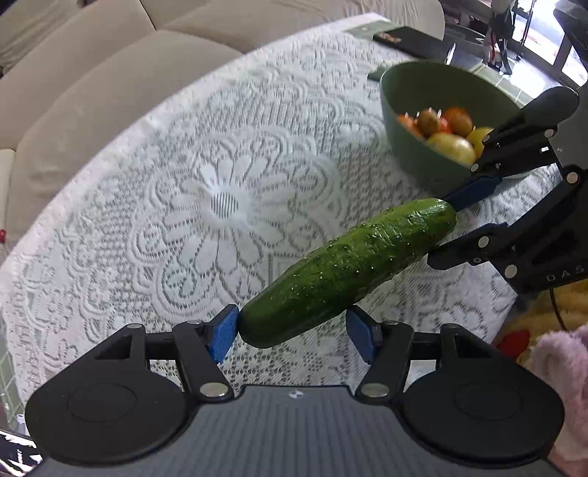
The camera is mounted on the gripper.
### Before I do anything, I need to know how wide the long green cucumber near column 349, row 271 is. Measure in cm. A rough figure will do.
4 cm

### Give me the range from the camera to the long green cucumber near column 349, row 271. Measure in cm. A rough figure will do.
14 cm

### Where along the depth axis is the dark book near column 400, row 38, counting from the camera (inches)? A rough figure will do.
17 in

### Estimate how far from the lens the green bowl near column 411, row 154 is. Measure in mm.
230 mm

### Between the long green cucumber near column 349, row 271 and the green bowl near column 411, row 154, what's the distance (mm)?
158 mm

